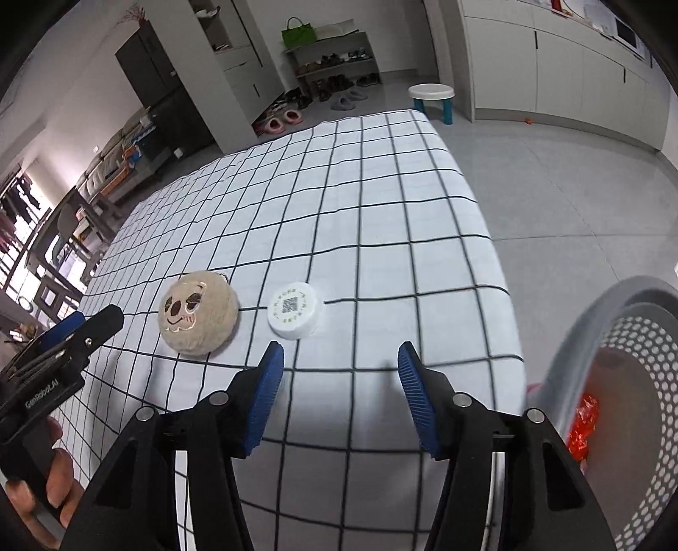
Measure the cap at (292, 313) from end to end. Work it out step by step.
True size ≈ 3.9 cm
Endpoints: (282, 337), (307, 283)
Apparent size = √((307 − 282)² + (337 − 283)²) = 60 px
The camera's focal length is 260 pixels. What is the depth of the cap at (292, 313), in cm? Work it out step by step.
Depth = focal length × true size ÷ apparent size = 260 × 3.9 ÷ 60 = 16.9 cm
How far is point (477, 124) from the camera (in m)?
1.076
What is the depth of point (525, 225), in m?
0.678
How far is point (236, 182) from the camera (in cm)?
33.2
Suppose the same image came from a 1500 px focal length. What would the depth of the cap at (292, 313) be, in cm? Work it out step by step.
Depth = focal length × true size ÷ apparent size = 1500 × 3.9 ÷ 60 = 97.5 cm
